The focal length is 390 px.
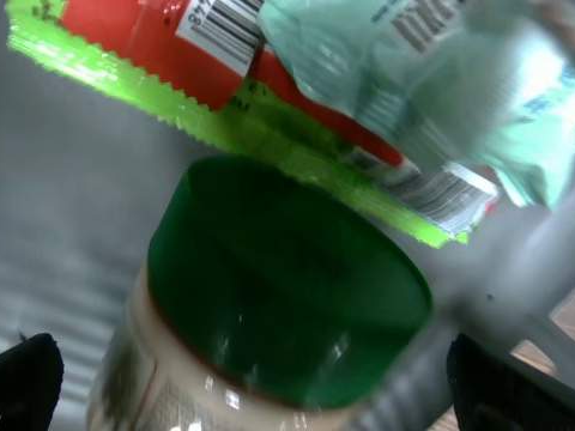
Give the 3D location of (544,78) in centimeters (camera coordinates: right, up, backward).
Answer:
(4.4, 2.4, -7.1)

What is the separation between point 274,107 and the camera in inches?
3.80

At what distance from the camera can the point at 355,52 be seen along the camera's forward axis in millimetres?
72

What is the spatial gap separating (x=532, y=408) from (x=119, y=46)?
0.327 feet

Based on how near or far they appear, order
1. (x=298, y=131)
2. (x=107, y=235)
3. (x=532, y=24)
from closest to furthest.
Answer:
(x=532, y=24) < (x=298, y=131) < (x=107, y=235)

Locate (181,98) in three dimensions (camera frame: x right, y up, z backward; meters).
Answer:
(-0.027, 0.030, -0.097)

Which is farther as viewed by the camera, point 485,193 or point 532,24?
point 485,193

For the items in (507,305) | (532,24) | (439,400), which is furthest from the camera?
(439,400)

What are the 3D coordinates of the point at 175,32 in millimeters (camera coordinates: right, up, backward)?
(-21, 35, -73)

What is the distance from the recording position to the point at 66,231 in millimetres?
126

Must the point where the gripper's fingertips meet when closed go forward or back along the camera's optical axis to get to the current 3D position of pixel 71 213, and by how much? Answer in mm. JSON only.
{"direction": "forward", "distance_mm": 28}

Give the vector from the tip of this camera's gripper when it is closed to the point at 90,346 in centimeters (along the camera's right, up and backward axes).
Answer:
(-7.1, -1.9, -5.6)

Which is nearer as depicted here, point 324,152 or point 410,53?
point 410,53

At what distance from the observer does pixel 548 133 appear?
78 mm

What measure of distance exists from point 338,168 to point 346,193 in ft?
0.034

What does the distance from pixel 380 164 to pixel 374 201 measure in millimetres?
22

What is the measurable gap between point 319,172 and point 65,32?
0.240 ft

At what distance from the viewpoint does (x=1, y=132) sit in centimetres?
10.8

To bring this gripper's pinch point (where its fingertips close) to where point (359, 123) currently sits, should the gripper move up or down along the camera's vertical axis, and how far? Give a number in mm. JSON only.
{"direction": "up", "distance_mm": 54}

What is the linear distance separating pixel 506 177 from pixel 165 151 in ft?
0.299

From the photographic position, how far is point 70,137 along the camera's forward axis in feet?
0.366

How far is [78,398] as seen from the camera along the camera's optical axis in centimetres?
16.1

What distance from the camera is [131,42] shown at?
74 millimetres

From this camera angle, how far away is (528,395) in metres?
0.069

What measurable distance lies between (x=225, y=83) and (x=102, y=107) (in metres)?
0.051

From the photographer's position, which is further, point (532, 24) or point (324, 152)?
point (324, 152)

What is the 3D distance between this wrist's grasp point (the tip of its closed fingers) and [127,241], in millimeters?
64
